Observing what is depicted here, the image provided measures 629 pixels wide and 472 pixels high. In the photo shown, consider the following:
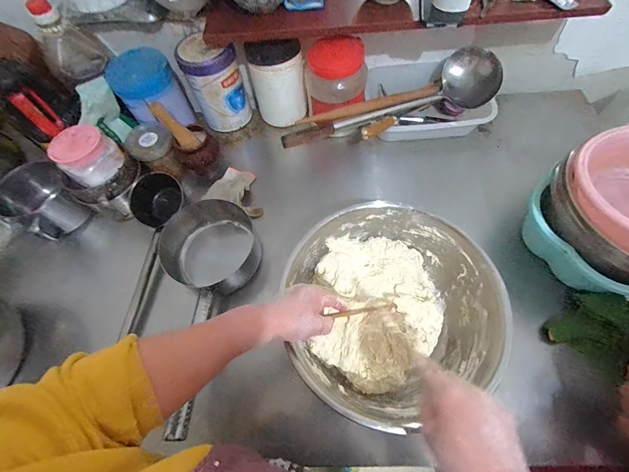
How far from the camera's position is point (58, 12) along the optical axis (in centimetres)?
58.6

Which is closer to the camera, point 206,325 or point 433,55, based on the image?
point 206,325

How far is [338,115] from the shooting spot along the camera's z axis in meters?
0.63

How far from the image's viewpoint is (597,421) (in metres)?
0.50

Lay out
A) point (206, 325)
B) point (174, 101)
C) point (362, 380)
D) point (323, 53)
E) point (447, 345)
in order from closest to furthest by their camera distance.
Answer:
point (206, 325), point (362, 380), point (447, 345), point (323, 53), point (174, 101)

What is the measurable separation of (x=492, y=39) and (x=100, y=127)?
931 millimetres

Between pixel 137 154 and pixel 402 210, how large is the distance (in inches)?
22.02

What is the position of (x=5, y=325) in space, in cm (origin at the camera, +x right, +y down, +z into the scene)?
(-53.2, 15.4, 51.0)

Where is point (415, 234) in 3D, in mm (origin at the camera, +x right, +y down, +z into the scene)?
(187, -3, 547)

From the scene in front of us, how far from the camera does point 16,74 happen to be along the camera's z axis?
0.63m

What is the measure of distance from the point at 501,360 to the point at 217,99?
0.75 meters

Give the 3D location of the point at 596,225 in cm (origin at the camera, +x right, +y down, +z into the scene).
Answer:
(43.5, -1.6, 45.7)

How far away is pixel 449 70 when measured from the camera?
0.70 meters

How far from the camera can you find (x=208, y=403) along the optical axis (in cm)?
49.6

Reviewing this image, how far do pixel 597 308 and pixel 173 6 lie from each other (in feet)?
3.33

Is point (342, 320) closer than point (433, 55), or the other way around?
point (342, 320)

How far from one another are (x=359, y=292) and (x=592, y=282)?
1.273 feet

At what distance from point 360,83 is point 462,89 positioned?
0.25 meters

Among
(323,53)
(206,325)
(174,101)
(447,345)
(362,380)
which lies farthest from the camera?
(174,101)

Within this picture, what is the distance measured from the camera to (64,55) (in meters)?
0.62

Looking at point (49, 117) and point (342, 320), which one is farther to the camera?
point (49, 117)

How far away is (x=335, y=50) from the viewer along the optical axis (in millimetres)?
622

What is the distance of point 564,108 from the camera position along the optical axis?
0.80m
